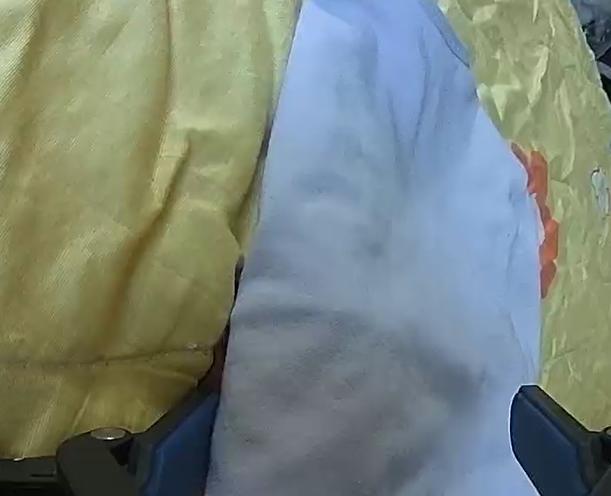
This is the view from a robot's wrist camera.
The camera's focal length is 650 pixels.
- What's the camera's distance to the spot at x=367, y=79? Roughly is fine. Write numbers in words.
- two hundred five millimetres
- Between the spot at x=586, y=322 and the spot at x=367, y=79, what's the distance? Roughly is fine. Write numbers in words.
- three hundred forty-six millimetres
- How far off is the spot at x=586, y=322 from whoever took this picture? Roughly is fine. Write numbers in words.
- four hundred sixty-eight millimetres
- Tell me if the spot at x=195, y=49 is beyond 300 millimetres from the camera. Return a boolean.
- false
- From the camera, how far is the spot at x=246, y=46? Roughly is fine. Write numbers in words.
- one hundred eighty-three millimetres
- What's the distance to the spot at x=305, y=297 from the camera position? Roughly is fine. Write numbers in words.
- one hundred sixty-eight millimetres
